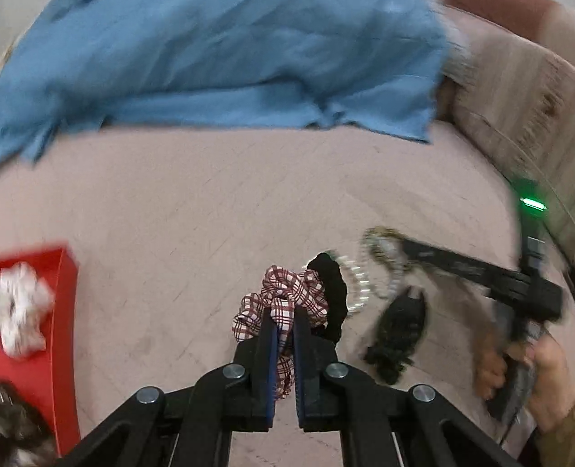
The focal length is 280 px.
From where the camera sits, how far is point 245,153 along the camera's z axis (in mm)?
381

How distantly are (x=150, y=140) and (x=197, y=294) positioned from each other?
0.275 metres

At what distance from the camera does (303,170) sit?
374mm

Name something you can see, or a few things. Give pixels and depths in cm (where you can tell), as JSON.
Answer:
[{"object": "red plaid scrunchie", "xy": [288, 293]}, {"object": "black hair clip", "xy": [401, 329], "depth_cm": 21.1}, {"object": "black hair tie", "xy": [333, 298]}, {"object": "striped cushion", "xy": [559, 130]}, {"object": "red tray", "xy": [61, 284], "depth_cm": 17.9}, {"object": "blue sheet", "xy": [220, 44], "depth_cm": 37.5}]

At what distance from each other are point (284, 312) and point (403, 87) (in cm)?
57.0

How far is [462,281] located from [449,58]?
54.1 cm

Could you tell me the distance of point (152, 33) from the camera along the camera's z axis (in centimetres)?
33.3

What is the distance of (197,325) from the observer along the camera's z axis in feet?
0.707

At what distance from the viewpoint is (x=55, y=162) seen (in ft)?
1.046

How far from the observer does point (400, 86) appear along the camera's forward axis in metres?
0.496

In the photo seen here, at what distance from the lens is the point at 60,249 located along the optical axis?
198 mm

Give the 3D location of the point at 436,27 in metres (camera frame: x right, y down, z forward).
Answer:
(0.333, -0.466, 0.431)

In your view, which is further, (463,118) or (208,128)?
(463,118)

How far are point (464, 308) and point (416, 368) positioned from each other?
0.341 feet

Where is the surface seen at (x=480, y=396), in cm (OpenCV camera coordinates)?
(19.1, 15.7, 18.9)

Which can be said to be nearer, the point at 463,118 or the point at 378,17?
the point at 378,17

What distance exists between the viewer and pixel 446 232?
340 millimetres

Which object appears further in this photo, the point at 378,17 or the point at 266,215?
the point at 378,17
